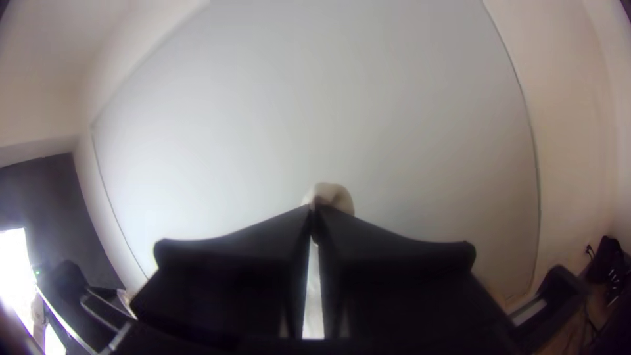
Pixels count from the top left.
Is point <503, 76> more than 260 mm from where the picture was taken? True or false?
True.
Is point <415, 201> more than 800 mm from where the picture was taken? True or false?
False.
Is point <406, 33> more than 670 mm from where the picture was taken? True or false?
False.
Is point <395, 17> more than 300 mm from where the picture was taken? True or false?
True.
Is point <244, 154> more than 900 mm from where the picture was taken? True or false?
False.
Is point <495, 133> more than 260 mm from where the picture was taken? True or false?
True.
